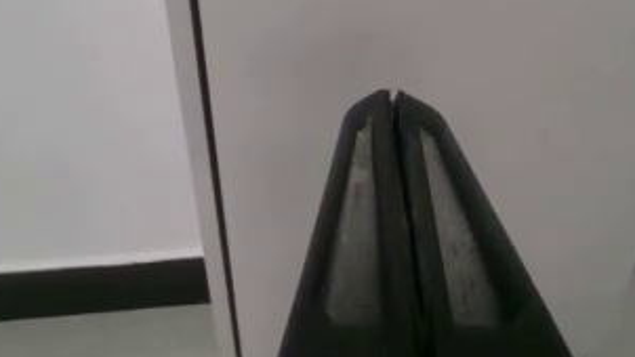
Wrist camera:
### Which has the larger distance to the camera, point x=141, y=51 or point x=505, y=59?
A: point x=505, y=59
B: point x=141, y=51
B

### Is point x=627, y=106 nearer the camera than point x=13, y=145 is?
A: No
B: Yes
B

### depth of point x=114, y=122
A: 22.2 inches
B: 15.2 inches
A

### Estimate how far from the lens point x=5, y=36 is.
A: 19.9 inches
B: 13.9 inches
A

